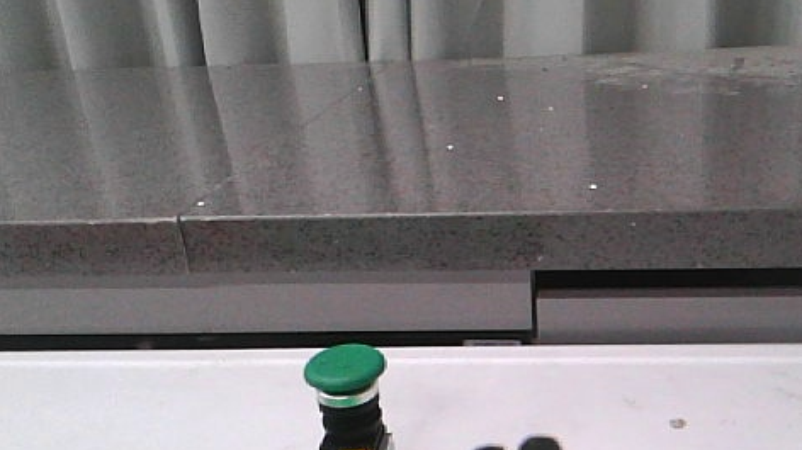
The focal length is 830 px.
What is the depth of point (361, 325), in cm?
57.7
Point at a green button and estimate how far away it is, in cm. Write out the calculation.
Location: (345, 369)
Endpoints: (304, 374), (385, 364)
Span in the image = sqrt((385 - 304)^2 + (374 - 364)^2) = 82 px
Real span ≈ 3.7 cm
Depth = focal length * real span / span in the image = 830 * 3.7 / 82 = 37.5 cm
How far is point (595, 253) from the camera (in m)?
0.524
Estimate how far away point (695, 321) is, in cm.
55.6
